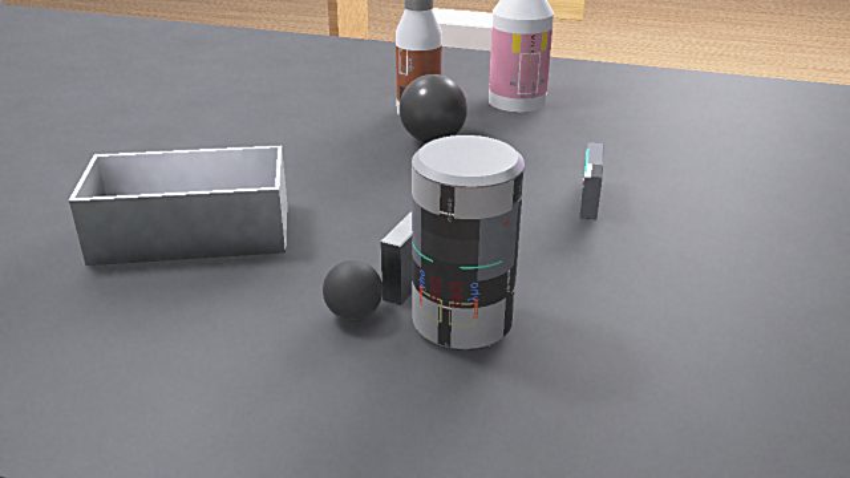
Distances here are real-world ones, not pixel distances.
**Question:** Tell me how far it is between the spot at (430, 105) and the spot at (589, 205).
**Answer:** 18.6 centimeters

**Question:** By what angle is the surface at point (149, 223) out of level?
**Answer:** 90°

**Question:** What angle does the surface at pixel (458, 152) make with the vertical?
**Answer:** 90°

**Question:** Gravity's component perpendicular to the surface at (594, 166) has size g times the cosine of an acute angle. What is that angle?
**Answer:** 0°

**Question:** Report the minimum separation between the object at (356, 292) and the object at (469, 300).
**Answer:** 2.0 centimeters

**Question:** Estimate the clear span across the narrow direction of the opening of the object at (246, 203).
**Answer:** 7.2 centimeters

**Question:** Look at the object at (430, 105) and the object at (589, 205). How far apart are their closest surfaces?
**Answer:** 12.9 centimeters

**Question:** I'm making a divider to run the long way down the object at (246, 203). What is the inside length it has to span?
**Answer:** 14.0 centimeters

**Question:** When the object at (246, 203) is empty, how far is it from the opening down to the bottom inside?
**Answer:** 5.2 centimeters

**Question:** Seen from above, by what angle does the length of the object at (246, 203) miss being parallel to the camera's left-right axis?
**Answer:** 8°

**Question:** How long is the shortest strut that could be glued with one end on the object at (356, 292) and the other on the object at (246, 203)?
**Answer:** 7.8 centimeters

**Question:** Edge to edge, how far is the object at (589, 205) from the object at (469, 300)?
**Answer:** 14.3 centimeters

